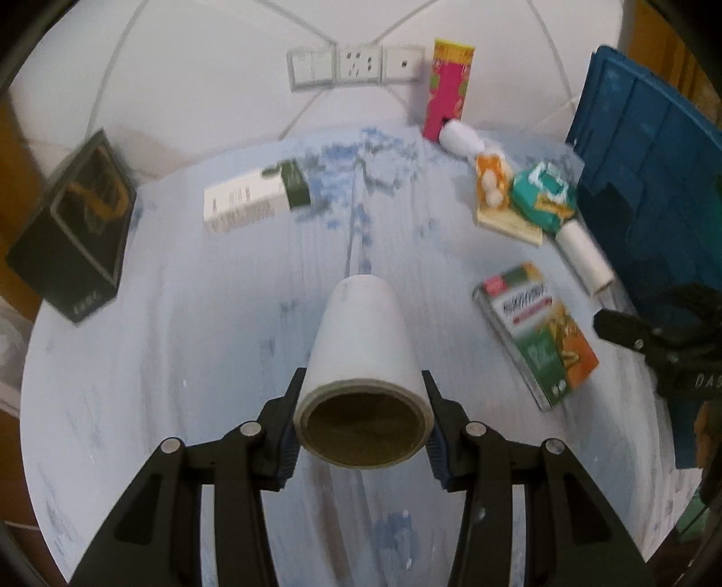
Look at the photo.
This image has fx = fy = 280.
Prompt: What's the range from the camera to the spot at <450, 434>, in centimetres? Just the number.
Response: 7.5

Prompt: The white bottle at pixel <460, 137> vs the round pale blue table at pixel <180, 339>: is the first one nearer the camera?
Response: No

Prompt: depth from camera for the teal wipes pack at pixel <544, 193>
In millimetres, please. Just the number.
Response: 285

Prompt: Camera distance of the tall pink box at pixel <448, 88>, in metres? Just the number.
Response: 0.331

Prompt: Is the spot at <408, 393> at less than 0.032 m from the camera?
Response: No

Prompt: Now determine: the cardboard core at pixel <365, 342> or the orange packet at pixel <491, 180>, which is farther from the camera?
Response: orange packet

